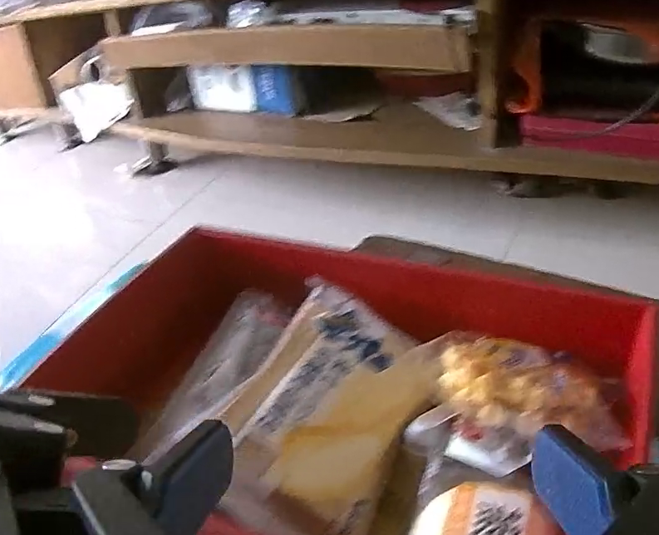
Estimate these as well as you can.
The point at (14, 175) appears at a camera distance of 146 centimetres.
The point at (49, 184) appears at a camera distance of 135 centimetres.
The point at (105, 123) appears at a camera distance of 122 centimetres.
The point at (609, 310) appears at a camera distance of 29 centimetres.
